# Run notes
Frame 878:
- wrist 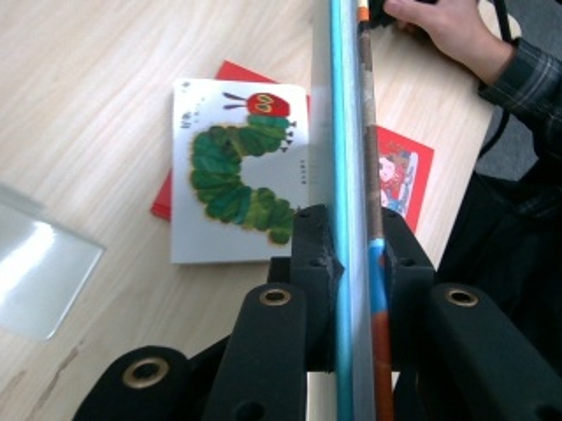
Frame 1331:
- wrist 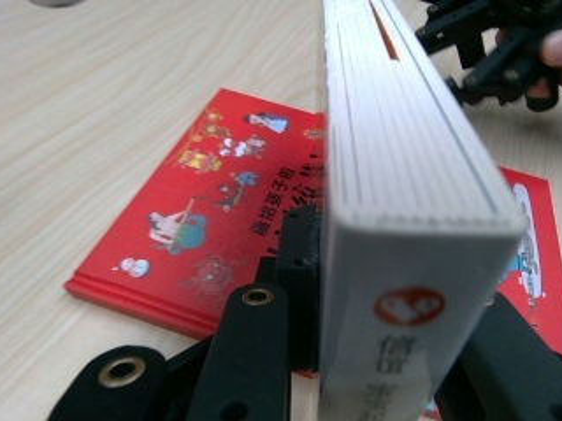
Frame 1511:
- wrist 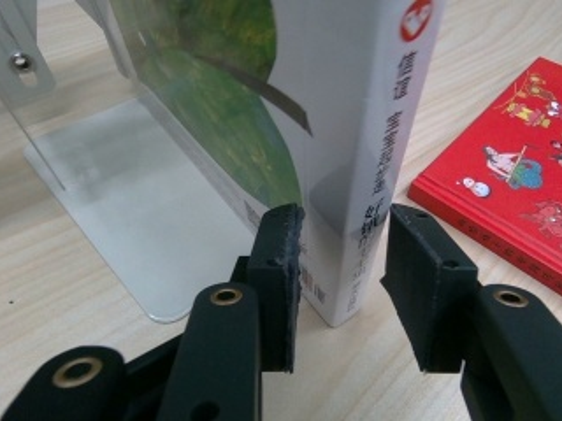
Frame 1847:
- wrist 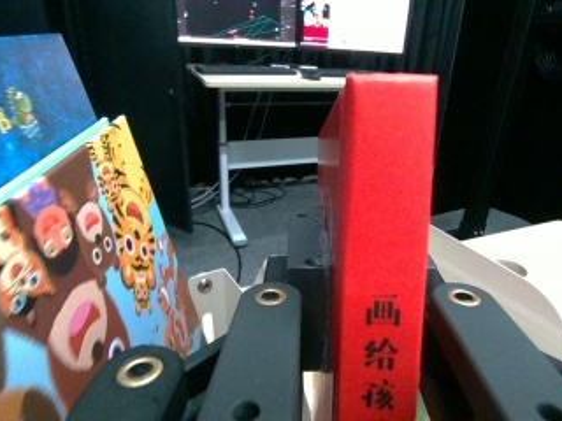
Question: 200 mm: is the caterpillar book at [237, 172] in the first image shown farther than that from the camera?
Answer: yes

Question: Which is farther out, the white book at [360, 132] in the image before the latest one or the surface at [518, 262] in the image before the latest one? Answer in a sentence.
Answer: The surface at [518, 262] in the image before the latest one is further away.

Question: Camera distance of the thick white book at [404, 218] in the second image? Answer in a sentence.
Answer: The depth is 37 mm.

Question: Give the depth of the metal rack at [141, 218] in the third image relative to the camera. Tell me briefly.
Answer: Roughly 180 mm.

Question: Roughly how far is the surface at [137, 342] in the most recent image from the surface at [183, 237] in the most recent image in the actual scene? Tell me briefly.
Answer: Somewhere around 1771 mm.

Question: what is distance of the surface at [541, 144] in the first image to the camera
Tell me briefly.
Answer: Maybe 466 mm.

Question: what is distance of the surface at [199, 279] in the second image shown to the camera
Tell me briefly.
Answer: Depth: 190 mm.

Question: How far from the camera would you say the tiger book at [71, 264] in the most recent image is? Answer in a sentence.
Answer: It's roughly 121 mm from the lens.

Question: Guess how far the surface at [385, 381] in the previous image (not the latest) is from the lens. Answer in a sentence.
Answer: I'd estimate 135 mm.

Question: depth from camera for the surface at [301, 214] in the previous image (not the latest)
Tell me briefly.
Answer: Depth: 97 mm.

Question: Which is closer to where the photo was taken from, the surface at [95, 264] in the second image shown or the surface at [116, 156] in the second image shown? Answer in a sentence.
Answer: The closer one is the surface at [95, 264] in the second image shown.

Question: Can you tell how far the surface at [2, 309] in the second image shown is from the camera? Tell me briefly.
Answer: Close to 187 mm.

